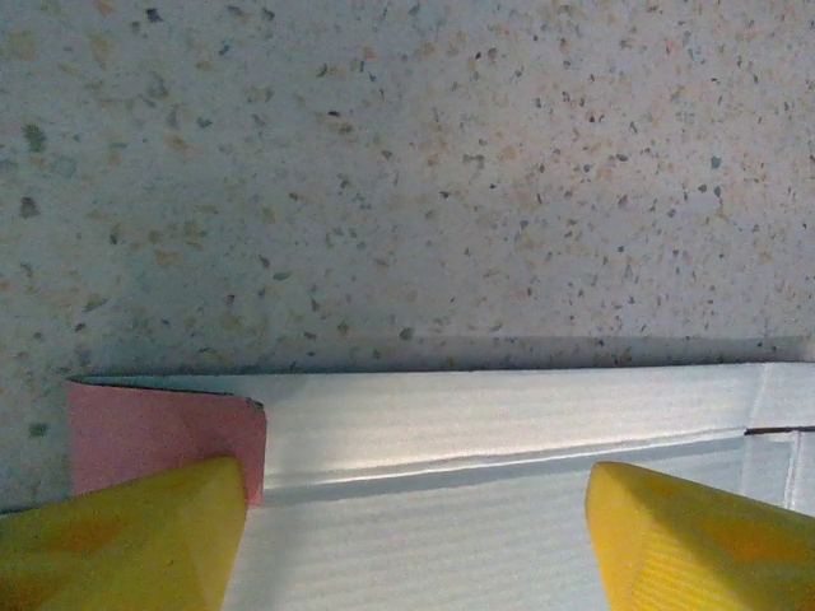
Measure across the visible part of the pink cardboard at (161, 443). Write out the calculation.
Real span ≈ 3.5 cm
Edges: (71, 438), (264, 450)
Span in pixels = sqrt((264 - 71)^2 + (450 - 438)^2) = 193 px
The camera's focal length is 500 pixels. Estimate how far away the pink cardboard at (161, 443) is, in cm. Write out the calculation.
Distance = focal length * real span / span in pixels = 500 * 3.5 / 193 = 9.1 cm
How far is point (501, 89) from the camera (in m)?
0.117
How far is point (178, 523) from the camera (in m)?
0.070
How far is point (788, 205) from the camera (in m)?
0.165
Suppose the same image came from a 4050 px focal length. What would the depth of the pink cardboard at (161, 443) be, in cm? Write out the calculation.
Distance = focal length * real span / span in pixels = 4050 * 3.5 / 193 = 73.4 cm
